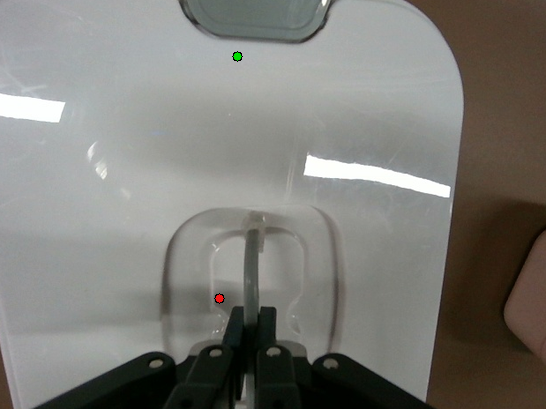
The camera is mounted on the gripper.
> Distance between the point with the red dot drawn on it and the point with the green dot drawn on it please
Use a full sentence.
The distance separating the point with the red dot drawn on it and the point with the green dot drawn on it is roughly 0.109 metres.
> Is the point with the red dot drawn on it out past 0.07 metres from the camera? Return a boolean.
true
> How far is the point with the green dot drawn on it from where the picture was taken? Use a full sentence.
The distance between the lens and the point with the green dot drawn on it is 0.144 metres.
